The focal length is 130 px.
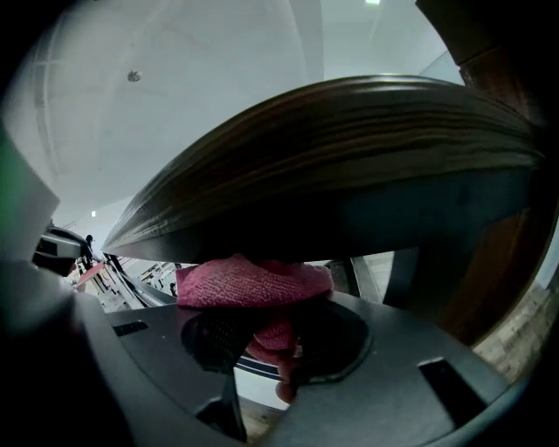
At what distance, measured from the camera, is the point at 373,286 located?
3.113 feet
